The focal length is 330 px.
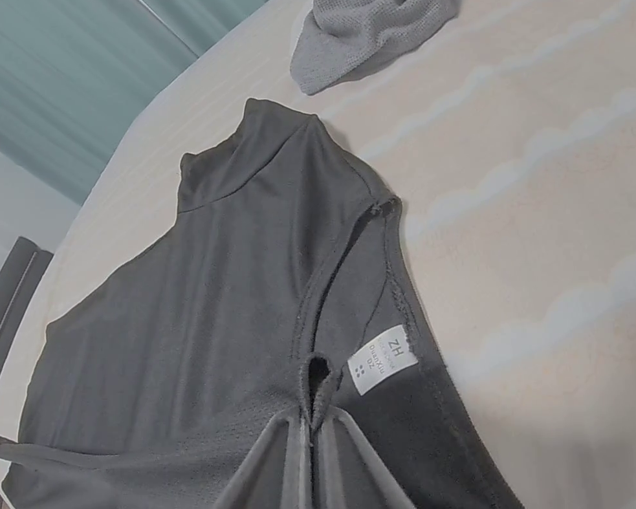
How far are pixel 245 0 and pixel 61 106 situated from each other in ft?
4.355

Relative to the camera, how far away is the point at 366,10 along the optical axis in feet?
0.778

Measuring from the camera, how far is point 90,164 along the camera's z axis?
197.1cm

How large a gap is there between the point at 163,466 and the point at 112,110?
2089 mm

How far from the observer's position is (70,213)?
2083mm

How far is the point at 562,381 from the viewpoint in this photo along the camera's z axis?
0.337 ft

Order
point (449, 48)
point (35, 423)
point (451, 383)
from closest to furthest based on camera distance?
1. point (451, 383)
2. point (449, 48)
3. point (35, 423)

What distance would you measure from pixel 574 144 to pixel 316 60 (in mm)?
257

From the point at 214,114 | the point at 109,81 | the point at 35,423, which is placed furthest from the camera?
the point at 109,81

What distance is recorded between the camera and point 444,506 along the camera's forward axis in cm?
10.0

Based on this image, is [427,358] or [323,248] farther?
[323,248]

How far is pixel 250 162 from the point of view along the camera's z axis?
0.308m

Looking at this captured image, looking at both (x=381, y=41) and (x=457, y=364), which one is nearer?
(x=457, y=364)

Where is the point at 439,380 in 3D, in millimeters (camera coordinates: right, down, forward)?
(50, 52, 129)

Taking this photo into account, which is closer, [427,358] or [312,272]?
[427,358]

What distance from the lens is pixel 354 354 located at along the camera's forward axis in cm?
15.8

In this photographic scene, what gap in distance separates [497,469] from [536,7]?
0.309 metres

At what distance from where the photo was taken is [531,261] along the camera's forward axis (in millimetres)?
131

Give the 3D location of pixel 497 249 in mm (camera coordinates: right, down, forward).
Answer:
(83, -2, 143)

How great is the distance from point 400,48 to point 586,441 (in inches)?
11.61

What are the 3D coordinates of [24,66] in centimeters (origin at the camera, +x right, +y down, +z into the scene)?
(-169.6, -107.3, 134.6)

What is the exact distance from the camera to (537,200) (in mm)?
140

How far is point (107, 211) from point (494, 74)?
0.713 meters
